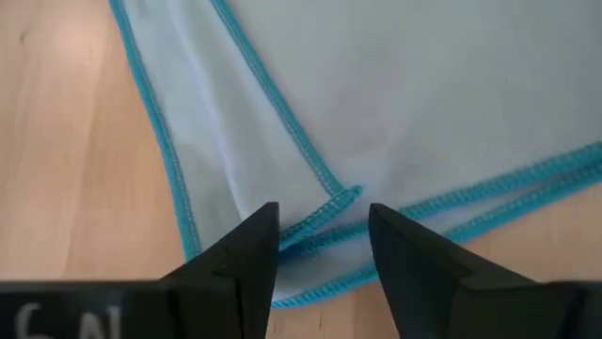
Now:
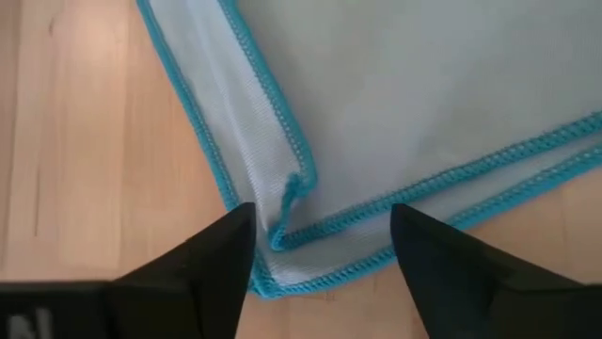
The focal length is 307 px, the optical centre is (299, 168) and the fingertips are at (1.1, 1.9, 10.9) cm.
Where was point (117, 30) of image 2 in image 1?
[92, 46]
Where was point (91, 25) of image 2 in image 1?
[66, 38]
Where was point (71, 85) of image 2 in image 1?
[37, 93]
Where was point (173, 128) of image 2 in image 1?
[138, 147]
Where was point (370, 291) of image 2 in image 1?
[318, 321]
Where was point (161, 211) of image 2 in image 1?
[115, 232]
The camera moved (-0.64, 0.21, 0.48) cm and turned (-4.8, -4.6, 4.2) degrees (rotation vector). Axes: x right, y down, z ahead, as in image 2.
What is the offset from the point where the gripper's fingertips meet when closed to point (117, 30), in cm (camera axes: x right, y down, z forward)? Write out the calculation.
Match in image 1: (92, 46)
Lens distortion: small
With the camera's turn undone = (92, 46) rotated by (4.8, 4.6, -4.2) degrees = (111, 37)
Disparity in y = 37 − 30 = 7 px, too small to triangulate
Estimated depth ≈ 16.9 cm
Right of the camera ≈ -10.2 cm
Down from the camera ≈ -7.7 cm
Offset = (right, down, depth) − fingertips = (-10.2, -7.7, 16.9) − (1.1, 1.9, 10.9) = (-11.3, -9.6, 6.0) cm
Between the fingers? no
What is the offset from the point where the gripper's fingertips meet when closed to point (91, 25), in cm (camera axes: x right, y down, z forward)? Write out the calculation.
Match in image 1: (66, 38)
Lens distortion: small
With the camera's turn undone = (66, 38) rotated by (4.8, 4.6, -4.2) degrees = (86, 32)
Disparity in y = 32 − 25 = 7 px, too small to triangulate
Estimated depth ≈ 17.7 cm
Right of the camera ≈ -12.2 cm
Down from the camera ≈ -8.3 cm
Offset = (right, down, depth) − fingertips = (-12.2, -8.3, 17.7) − (1.1, 1.9, 10.9) = (-13.3, -10.2, 6.8) cm
Between the fingers? no
